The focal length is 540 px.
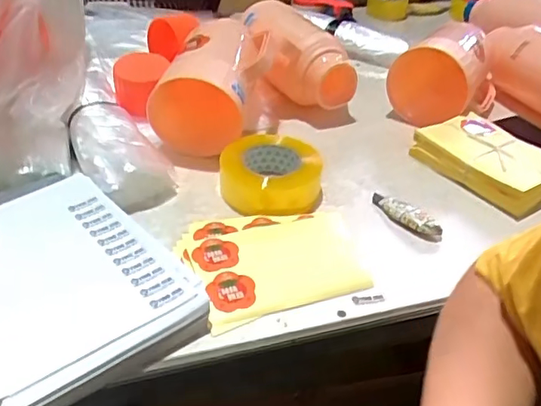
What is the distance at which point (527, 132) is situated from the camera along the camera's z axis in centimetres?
90.3

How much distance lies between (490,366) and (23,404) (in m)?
0.366

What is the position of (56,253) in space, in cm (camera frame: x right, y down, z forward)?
(-23.5, 5.5, 58.4)

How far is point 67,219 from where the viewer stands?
0.634 metres

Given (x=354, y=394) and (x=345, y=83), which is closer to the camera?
(x=354, y=394)

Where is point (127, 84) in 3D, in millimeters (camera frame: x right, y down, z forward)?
(-229, -191, 857)

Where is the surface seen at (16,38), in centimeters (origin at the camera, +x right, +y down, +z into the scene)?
(-33.7, -21.7, 70.5)

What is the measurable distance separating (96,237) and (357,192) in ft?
1.180

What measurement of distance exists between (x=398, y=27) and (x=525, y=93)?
18.41 inches

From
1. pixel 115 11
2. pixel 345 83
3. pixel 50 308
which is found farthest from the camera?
pixel 115 11

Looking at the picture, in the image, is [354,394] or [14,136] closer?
[14,136]

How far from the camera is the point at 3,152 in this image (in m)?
0.681

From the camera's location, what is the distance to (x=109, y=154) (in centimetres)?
68.7

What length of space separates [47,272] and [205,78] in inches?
13.14

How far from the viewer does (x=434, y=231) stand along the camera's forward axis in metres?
0.676

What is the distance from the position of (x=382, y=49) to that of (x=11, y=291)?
89.5 centimetres

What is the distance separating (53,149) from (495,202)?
0.609 meters

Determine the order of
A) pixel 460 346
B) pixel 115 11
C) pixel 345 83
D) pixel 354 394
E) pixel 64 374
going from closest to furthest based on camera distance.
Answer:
pixel 460 346, pixel 64 374, pixel 354 394, pixel 345 83, pixel 115 11

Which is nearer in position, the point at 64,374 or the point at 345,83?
the point at 64,374

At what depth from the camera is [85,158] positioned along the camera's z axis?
2.314 ft

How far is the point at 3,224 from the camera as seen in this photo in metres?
0.600

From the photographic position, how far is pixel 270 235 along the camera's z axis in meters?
0.660

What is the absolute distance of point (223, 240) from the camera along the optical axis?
647 mm
